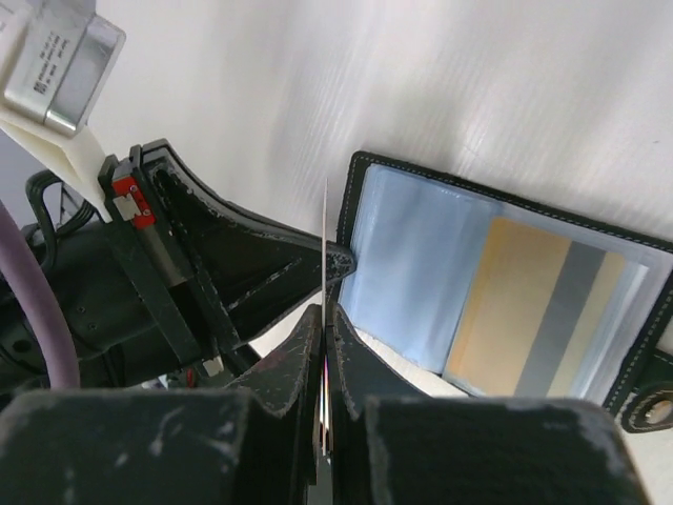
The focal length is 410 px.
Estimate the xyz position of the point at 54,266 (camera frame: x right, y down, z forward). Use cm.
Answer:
(-11.4, 0.4, 16.4)

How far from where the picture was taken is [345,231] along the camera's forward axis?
0.786 feet

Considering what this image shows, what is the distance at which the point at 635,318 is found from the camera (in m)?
0.156

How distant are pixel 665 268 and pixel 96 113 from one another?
0.521 metres

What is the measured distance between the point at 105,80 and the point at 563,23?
0.179m

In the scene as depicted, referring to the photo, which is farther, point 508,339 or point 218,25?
point 218,25

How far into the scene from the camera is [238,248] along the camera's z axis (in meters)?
0.195

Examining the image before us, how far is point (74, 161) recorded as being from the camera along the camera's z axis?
143 mm

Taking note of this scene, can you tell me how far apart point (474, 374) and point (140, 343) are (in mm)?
166

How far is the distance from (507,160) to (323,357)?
13.7cm

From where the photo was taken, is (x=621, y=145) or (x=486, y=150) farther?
(x=486, y=150)

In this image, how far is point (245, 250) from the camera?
197 millimetres

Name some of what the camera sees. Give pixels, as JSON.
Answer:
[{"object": "thin credit card", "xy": [325, 237]}]

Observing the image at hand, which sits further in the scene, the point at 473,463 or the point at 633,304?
the point at 633,304

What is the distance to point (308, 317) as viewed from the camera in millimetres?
125

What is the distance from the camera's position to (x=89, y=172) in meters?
0.149

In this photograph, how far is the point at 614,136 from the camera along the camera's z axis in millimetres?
159

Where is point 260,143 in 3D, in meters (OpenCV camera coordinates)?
(-0.053, -0.079, 0.289)
